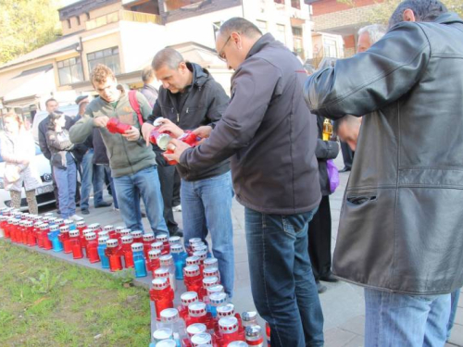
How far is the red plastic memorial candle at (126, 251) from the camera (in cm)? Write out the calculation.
Edge pixels: (126, 235), (127, 268)
Physical span ≈ 33.5 cm
Apparent span = √((127 - 126)² + (268 - 235)²) = 33 px
Focal length ≈ 400 px
Distance = focal length × physical span / apparent span = 400 × 33.5 / 33 = 406.1 cm
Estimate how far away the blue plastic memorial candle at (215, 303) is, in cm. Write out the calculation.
Edge pixels: (224, 292), (209, 312)
Physical span ≈ 15.4 cm
Apparent span = √((224 - 209)² + (312 - 292)²) = 25 px
Distance = focal length × physical span / apparent span = 400 × 15.4 / 25 = 246.4 cm
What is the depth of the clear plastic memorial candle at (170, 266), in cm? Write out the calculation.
Edge pixels: (166, 254), (174, 292)
Physical span ≈ 31.3 cm
Apparent span = √((174 - 166)² + (292 - 254)²) = 39 px
Distance = focal length × physical span / apparent span = 400 × 31.3 / 39 = 321.0 cm
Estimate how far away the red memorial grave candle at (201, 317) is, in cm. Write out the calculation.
Edge pixels: (189, 304), (213, 327)
Physical span ≈ 19.0 cm
Apparent span = √((213 - 189)² + (327 - 304)²) = 33 px
Distance = focal length × physical span / apparent span = 400 × 19.0 / 33 = 230.3 cm
